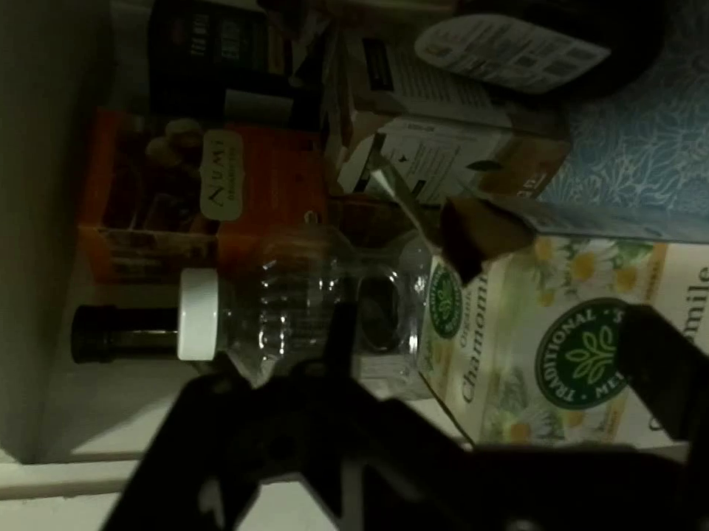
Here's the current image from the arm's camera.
distance camera to the chamomile tea box at (566,354): 16.7 centimeters.
measured depth of the orange Numi box at (270,184): 32.2 centimeters.
camera range to the surface at (252,112): 38.1 centimeters.
the surface at (294,488) range from camera: 29.5 centimeters.
the surface at (658,375) z-depth: 13.4 centimeters.
point-to-point distance the surface at (294,488)–the chamomile tea box at (566,354): 18.7 centimeters.
